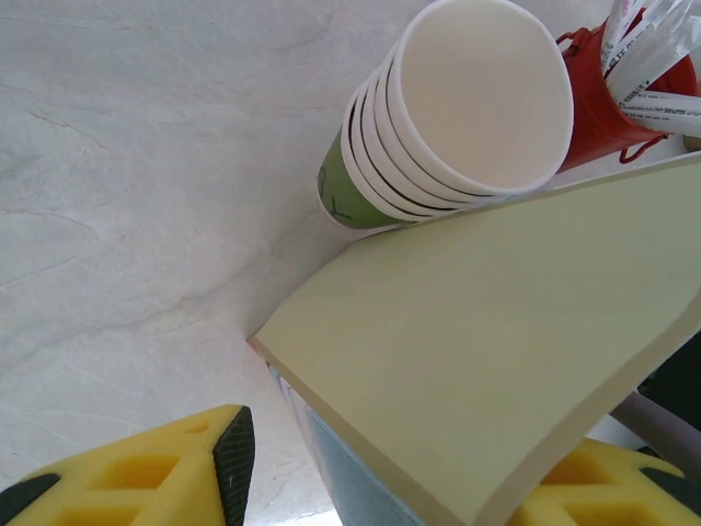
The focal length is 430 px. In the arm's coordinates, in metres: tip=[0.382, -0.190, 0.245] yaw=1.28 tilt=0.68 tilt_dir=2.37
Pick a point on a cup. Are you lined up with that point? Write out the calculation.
Cup: at (458, 49)
Where the gripper would land if lowered vertically: (347, 427)
Offset right in the picture ≈ 0.080 m
Offset up in the picture ≈ 0.146 m
Picture right, in the arm's axes = (cos(yaw), sin(yaw)) = (cos(1.28), sin(1.28)) = (0.287, 0.958)
Picture up, in the arm's axes = (-sin(yaw), cos(yaw)) = (-0.958, 0.287)
Move = offset right × picture right + offset up × picture up = 0.080 × (0.287, 0.958) + 0.146 × (-0.958, 0.287) = (-0.117, 0.119) m
Target = tip + move = (0.382, -0.190) + (-0.117, 0.119) = (0.265, -0.071) m
Length of the move = √((-0.117)² + 0.119²) = 0.167 m
Lined up (within 0.02 m)? 0.167 ≥ 0.02, so no
